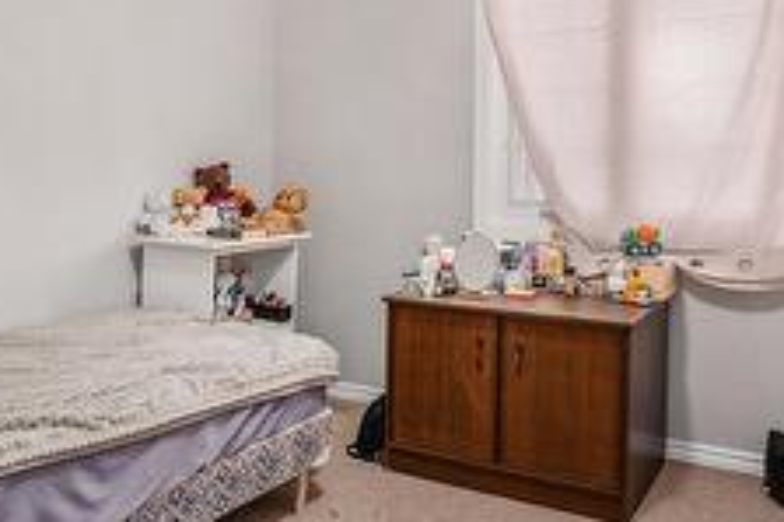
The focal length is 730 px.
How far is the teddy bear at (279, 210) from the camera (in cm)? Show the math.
Endpoints: (255, 219), (307, 219)
Real span ≈ 24.8 cm
Span in pixels = 307 − 255 = 52 px
Distance = focal length × real span / span in pixels = 730 × 24.8 / 52 = 348.2 cm
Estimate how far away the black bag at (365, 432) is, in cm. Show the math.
Endpoints: (386, 394), (359, 459)
Real span ≈ 28.3 cm
Span in pixels = √((386 − 359)² + (459 − 394)²) = 70 px
Distance = focal length × real span / span in pixels = 730 × 28.3 / 70 = 295.1 cm
